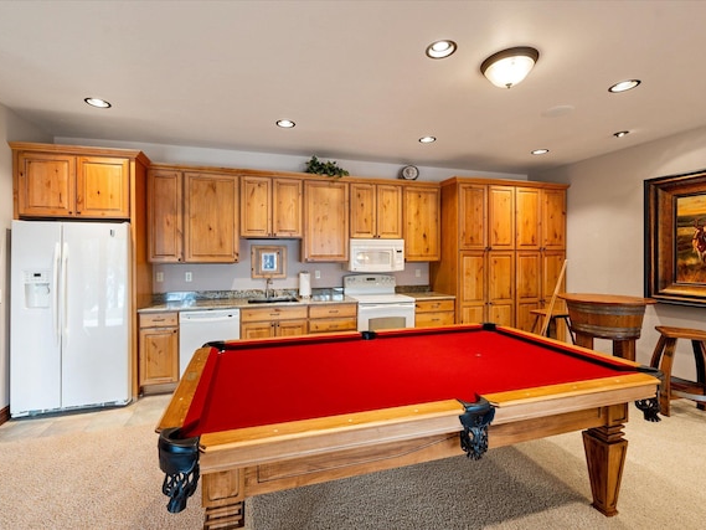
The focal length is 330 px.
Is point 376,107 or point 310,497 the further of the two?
point 376,107

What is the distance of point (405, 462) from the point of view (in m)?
1.28

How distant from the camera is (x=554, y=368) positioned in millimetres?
1778

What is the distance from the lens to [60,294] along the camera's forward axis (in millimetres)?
2741

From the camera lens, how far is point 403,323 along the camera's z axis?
3.96 meters

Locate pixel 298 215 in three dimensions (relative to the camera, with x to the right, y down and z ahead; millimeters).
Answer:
(-653, -586, 3914)

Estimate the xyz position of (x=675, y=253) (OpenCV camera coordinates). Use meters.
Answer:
(3.29, -0.12, 3.58)

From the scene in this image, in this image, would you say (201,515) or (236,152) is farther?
(236,152)

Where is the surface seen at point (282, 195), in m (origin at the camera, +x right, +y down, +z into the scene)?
(-0.83, -0.81, 3.85)

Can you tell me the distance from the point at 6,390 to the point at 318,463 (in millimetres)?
3210

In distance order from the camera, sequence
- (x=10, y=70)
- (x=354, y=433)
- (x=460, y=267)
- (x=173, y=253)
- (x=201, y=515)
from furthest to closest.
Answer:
(x=460, y=267), (x=173, y=253), (x=10, y=70), (x=201, y=515), (x=354, y=433)

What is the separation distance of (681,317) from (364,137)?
3714 mm

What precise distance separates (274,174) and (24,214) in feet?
7.52

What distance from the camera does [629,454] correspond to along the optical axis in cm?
238

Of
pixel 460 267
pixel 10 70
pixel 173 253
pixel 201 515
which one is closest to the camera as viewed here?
pixel 201 515

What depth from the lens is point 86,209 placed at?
2.96 metres

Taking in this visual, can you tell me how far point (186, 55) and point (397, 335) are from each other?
2.26 metres

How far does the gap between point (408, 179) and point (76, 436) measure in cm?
429

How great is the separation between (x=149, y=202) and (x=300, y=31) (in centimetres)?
251

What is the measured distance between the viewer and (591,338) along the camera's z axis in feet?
10.4

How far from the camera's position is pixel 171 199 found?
137 inches

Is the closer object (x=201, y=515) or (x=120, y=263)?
(x=201, y=515)

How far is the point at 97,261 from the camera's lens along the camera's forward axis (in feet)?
9.37
